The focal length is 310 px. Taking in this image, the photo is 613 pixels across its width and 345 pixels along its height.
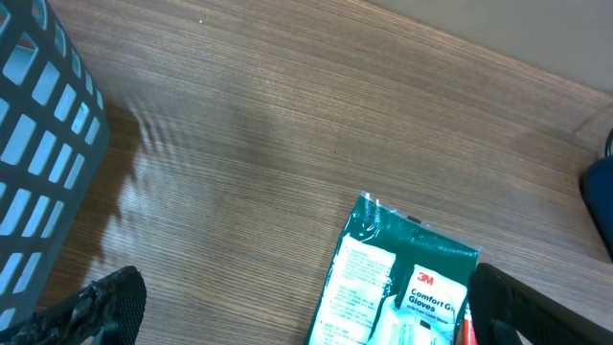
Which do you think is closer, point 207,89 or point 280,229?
point 280,229

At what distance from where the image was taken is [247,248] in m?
0.287

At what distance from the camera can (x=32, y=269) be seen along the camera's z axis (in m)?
0.212

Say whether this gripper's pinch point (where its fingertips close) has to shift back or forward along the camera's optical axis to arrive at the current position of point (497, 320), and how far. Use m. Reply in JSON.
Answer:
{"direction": "back", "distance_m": 0.017}

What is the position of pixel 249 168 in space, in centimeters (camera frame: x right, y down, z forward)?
(-5.7, -0.5, 30.8)

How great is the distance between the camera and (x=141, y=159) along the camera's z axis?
0.293m

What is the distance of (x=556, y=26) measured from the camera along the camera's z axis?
0.362 metres

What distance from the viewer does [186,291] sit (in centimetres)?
26.8

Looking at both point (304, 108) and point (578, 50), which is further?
point (578, 50)

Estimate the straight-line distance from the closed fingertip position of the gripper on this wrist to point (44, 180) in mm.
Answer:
195

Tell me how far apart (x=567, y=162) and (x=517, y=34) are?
170 mm

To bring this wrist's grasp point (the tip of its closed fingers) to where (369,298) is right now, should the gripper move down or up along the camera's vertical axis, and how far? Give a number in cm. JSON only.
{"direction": "down", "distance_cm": 7.9}

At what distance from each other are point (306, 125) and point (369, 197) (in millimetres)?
100

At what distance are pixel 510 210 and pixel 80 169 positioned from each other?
419 mm

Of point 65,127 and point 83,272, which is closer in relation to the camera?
point 65,127

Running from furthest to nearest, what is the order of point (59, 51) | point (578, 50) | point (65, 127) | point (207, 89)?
point (578, 50) > point (207, 89) > point (65, 127) > point (59, 51)

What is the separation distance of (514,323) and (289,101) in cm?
29.6

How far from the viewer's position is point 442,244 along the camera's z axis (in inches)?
12.16

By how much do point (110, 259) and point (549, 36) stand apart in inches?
21.08

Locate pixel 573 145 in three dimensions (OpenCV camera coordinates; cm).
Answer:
(33.5, -3.6, 38.7)

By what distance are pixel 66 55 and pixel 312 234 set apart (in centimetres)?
23.1

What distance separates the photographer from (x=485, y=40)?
0.405 m

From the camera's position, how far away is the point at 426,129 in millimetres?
356

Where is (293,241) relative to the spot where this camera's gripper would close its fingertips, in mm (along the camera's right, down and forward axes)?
(-12, 31, 200)

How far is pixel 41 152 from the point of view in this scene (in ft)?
0.604

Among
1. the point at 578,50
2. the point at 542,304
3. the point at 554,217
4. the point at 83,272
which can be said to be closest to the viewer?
the point at 542,304

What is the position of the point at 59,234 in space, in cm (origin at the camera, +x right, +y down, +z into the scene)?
(-19.5, 4.8, 24.3)
